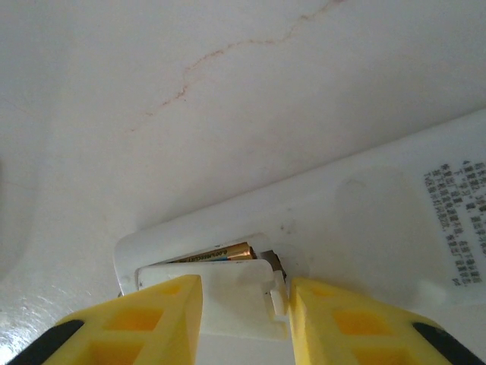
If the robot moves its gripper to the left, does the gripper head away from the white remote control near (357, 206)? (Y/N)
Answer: Y
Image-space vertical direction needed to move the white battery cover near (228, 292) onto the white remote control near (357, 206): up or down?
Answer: up
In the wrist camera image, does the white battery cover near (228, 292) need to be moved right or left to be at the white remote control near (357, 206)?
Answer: right
